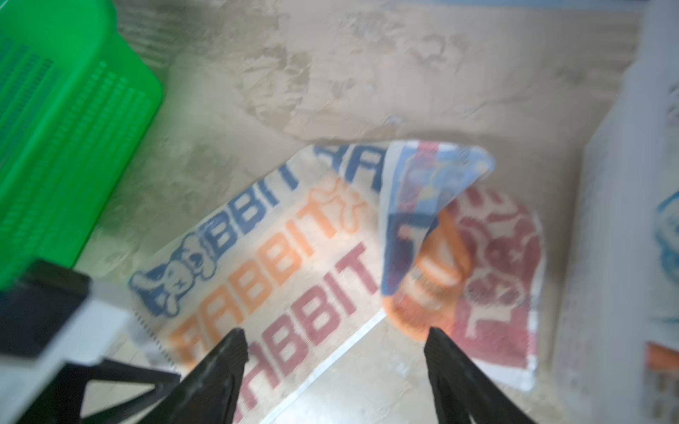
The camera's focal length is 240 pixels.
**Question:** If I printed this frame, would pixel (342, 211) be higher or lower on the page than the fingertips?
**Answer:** Higher.

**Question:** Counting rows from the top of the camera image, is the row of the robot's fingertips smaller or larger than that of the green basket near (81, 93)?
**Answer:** Larger.

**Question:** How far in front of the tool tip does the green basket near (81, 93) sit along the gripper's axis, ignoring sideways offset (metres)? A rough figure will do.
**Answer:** About 0.21 m.

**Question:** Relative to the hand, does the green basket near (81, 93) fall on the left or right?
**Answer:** Left.

